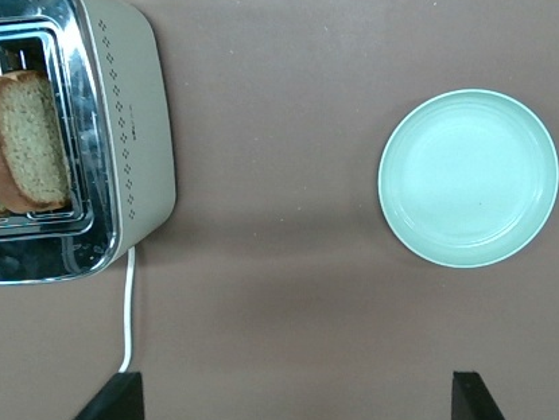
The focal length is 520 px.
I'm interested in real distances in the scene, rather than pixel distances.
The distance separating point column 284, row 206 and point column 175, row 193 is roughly 12.4 cm.
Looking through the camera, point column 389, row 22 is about 54.5 cm away.
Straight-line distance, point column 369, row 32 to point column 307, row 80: 8.4 cm.
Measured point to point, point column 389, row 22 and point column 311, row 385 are 43.8 cm apart.
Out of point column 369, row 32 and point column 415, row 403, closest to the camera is point column 369, row 32.
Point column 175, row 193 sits 60.5 cm from the camera.
